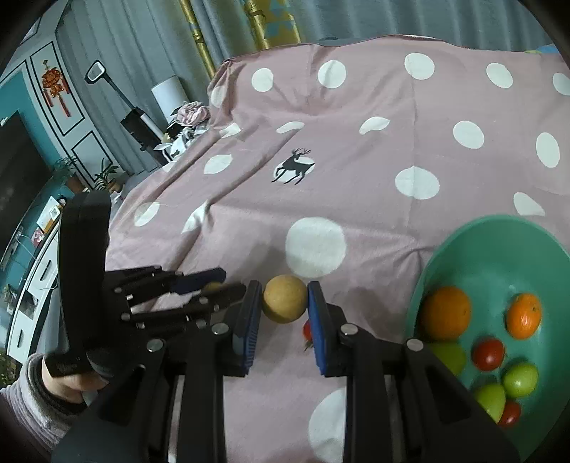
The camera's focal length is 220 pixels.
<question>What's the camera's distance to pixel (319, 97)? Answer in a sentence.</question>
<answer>From where the picture was taken, pixel (319, 97) is about 435 mm away.</answer>
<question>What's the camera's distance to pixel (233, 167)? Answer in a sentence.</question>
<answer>From where the picture was taken, pixel (233, 167) is about 411 mm away.</answer>
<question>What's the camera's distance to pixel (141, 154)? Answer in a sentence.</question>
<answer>From where the picture was taken, pixel (141, 154) is about 1659 mm away.</answer>
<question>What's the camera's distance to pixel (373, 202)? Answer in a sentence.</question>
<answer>From where the picture was taken, pixel (373, 202) is about 262 mm away.</answer>
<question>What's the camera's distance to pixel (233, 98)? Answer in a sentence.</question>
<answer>From where the picture was taken, pixel (233, 98) is about 527 mm away.</answer>
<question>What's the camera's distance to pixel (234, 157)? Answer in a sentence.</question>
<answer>From where the picture was taken, pixel (234, 157) is about 437 mm away.</answer>
